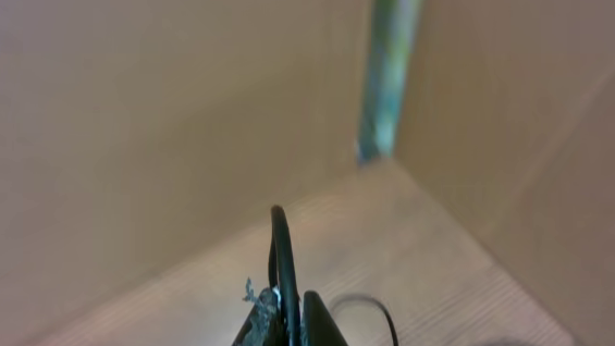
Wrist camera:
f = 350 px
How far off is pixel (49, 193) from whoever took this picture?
0.338 meters

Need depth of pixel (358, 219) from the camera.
0.566 meters

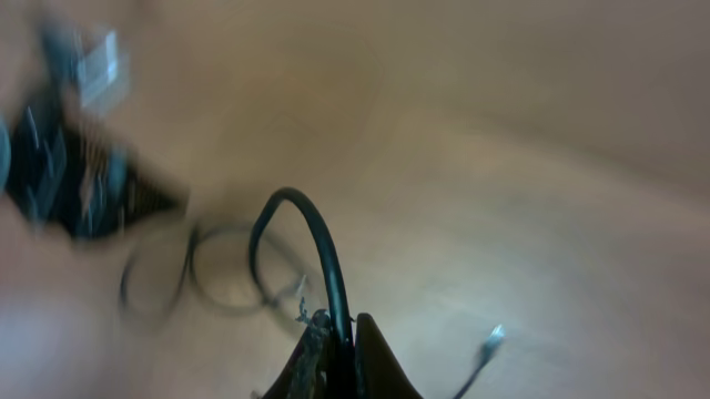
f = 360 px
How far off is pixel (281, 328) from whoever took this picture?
0.469 meters

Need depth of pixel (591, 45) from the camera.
0.378 meters

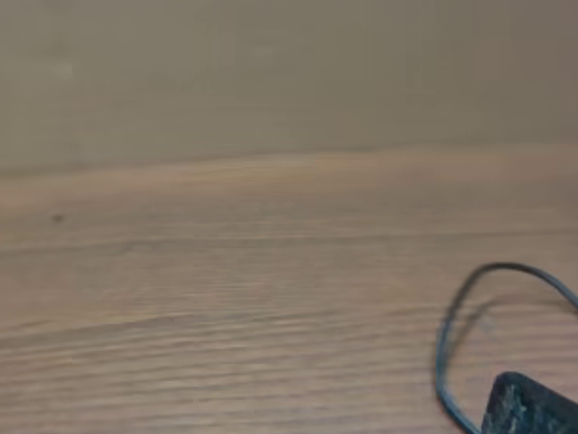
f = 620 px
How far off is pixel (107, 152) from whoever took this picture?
0.627 meters

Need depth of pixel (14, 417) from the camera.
0.345 meters

